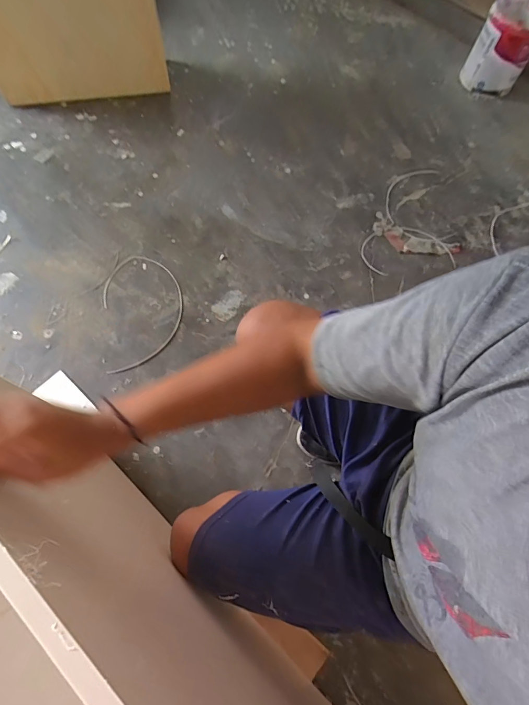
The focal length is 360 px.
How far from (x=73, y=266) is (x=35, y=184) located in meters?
0.325

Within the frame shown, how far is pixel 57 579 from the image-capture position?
0.264m

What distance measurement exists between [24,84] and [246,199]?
2.873 ft

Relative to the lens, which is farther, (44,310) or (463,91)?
(463,91)

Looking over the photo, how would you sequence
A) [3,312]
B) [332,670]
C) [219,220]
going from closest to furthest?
[332,670] < [3,312] < [219,220]

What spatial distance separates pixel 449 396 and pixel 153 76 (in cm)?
149.1

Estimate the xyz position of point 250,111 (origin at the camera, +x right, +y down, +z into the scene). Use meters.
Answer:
(-0.047, -0.729, 1.187)

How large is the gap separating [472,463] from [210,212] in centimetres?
101.1

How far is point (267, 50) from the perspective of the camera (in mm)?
1433

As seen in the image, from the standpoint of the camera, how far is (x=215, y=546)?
0.494 meters

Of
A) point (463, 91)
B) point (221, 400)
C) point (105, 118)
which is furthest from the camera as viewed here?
point (463, 91)

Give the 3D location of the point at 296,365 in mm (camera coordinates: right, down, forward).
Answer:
(31, 16, 365)

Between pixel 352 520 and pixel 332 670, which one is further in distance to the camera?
pixel 332 670

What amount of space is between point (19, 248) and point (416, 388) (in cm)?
113.7

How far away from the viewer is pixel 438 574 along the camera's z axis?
29.4 cm

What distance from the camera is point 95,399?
84.7 centimetres

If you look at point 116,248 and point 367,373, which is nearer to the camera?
point 367,373

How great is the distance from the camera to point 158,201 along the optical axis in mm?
1097

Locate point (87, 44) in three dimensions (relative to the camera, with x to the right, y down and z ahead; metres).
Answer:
(-0.557, -0.951, 1.212)

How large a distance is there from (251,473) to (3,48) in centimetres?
147.0

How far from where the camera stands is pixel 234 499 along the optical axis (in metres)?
0.543

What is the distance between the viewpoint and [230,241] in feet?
3.500

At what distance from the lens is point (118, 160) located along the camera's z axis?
1164 mm
